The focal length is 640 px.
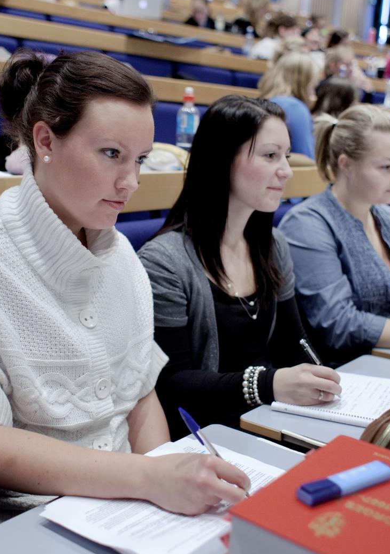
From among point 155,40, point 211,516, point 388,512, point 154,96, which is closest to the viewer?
point 388,512

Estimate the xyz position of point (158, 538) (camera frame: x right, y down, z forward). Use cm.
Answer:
(-4, 30, 72)

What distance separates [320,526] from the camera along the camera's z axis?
0.57m

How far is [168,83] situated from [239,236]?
5.71 feet

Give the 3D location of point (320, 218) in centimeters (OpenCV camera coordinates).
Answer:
(39, -18, 199)

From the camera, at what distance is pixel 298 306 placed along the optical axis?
1946mm

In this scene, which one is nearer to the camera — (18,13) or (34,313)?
(34,313)

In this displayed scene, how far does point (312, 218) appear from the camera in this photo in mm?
1978

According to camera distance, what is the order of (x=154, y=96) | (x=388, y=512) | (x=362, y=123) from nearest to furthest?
1. (x=388, y=512)
2. (x=154, y=96)
3. (x=362, y=123)

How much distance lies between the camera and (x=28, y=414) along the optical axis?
3.28ft

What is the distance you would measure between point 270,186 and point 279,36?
4.59 metres

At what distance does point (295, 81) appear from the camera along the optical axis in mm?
3484

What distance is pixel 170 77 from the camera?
4.25 m

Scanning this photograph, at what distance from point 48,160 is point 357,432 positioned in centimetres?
68

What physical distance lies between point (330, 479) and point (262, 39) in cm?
591

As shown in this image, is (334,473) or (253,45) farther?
(253,45)

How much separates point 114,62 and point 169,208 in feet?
3.09

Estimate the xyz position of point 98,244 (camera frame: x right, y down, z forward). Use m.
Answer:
(-0.17, -0.06, 1.10)

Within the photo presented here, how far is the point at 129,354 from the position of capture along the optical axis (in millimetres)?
1148

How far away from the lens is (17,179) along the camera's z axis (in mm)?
1423

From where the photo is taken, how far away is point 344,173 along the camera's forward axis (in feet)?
6.78

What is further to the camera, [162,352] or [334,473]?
[162,352]

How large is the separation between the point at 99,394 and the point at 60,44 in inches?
116
